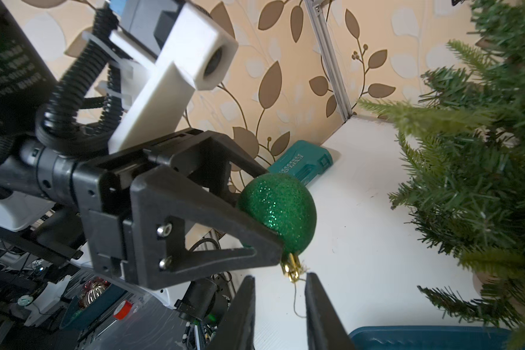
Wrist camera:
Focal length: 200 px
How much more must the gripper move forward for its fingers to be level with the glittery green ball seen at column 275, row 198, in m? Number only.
0.050
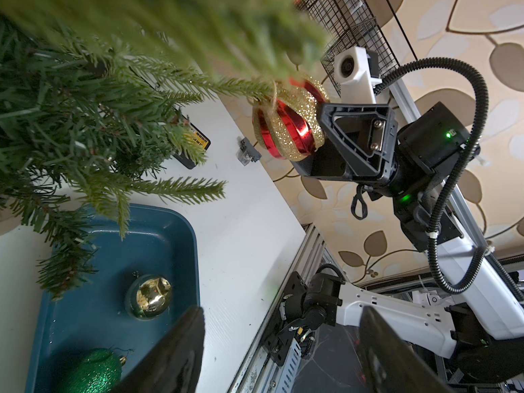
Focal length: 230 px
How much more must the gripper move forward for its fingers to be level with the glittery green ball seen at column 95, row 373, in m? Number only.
0.066
